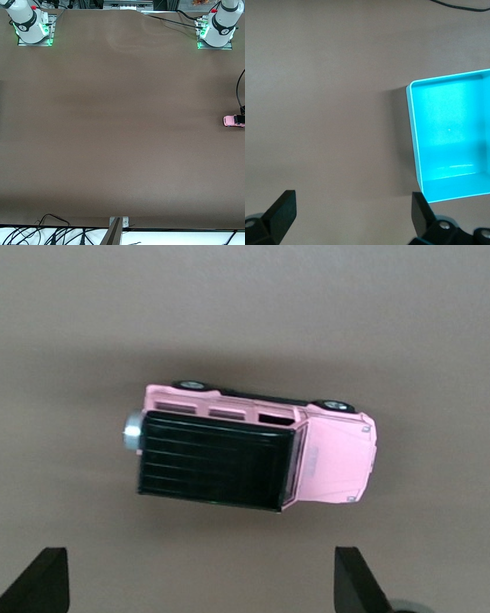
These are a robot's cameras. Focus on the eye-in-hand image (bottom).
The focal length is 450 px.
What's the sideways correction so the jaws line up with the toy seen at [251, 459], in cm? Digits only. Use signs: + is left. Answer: -2.0
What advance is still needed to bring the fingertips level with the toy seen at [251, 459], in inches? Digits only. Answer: 2.0
